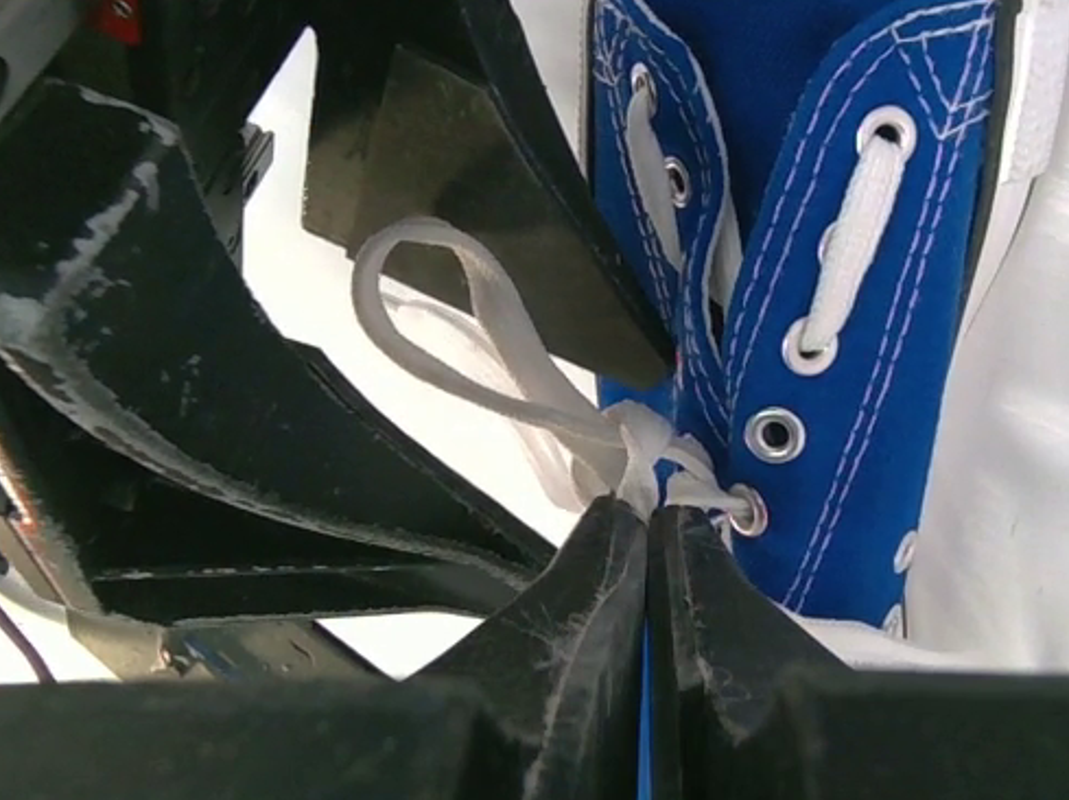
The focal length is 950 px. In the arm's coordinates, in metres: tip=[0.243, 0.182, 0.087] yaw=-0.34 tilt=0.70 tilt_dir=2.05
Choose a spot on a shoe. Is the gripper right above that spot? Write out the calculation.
Shoe: pixel (829, 16)
Where the gripper would land: (723, 454)
Error right in the image ≈ 0.009 m
Error up in the image ≈ 0.073 m
Image right, in the arm's axes = (cos(yaw), sin(yaw)) = (cos(-0.34), sin(-0.34)) = (0.943, -0.333)
Image up, in the arm's axes = (-sin(yaw), cos(yaw)) = (0.333, 0.943)
Move = error right * image right + error up * image up = 0.009 * (0.943, -0.333) + 0.073 * (0.333, 0.943) = (0.033, 0.066) m
New position = tip + move = (0.243, 0.182) + (0.033, 0.066) = (0.276, 0.248) m
Distance to move = sqrt(0.033^2 + 0.066^2) = 0.074 m
Lined up (within 0.02 m)? 0.074 >= 0.02, so no
